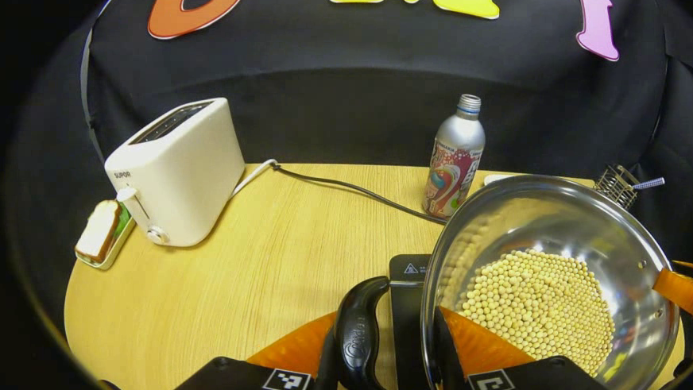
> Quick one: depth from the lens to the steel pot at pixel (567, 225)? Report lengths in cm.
17.3
